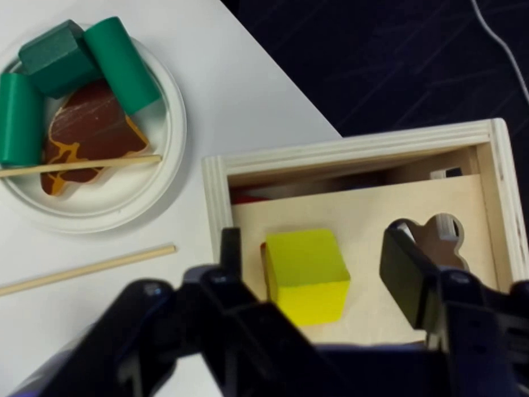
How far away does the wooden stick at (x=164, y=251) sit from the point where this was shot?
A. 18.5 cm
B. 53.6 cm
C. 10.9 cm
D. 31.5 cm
D. 31.5 cm

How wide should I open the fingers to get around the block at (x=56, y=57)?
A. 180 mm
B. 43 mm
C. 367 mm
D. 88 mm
B. 43 mm

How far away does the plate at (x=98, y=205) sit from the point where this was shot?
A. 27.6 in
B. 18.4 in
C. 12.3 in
C. 12.3 in

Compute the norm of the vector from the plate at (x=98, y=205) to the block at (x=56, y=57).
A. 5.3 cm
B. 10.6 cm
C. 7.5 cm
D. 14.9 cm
B. 10.6 cm

